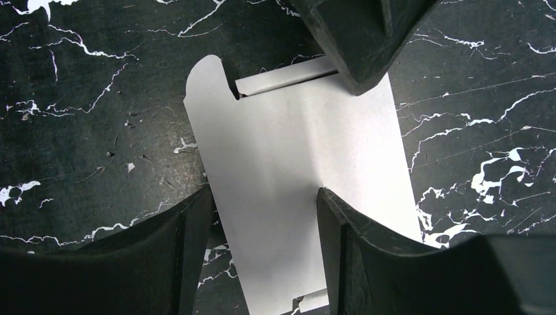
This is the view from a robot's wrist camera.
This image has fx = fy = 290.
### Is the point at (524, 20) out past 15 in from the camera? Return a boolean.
False

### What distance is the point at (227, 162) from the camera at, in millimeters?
150 mm.

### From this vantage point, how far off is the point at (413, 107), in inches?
7.1 in.

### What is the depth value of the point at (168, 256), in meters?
0.085 m.

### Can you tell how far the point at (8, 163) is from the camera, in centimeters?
16.0 cm.

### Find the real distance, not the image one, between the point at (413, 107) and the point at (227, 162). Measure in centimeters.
12.1 cm.

